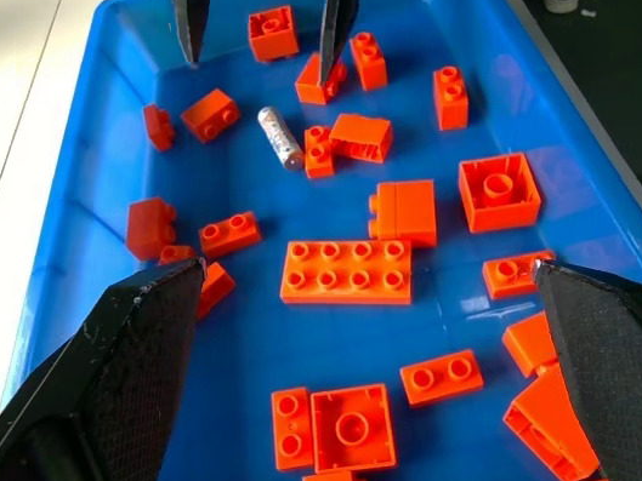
| nearest pick (the blue bin located at [242, 347], the spot at pixel [615, 405]) | spot at pixel [615, 405] |
| larger camera distance the spot at pixel [73, 206] or the spot at pixel [393, 161] | spot at pixel [393, 161] |
| the spot at pixel [361, 126] depth estimate (cm) | 24.9 |
| distance between the spot at pixel [615, 405] and the spot at pixel [393, 161] (cm) | 19.1 |
